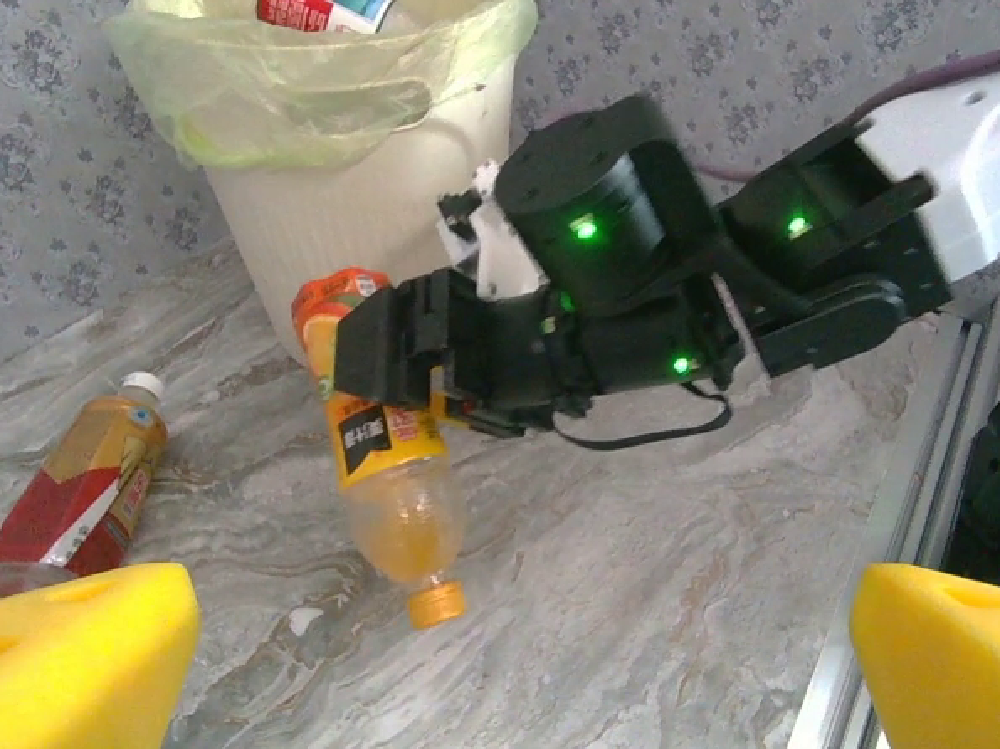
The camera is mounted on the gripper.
Q: Putting the red-labelled bottle at 73,494 into the spot the orange bottle at 395,513 currently occupies means moving it which way in the image, right or left?
A: Right.
Q: Viewing this image upside down (turned, not mirrored), which side of the red-labelled bottle at 73,494 is the orange bottle at 395,513 on, left or right?
A: Left.
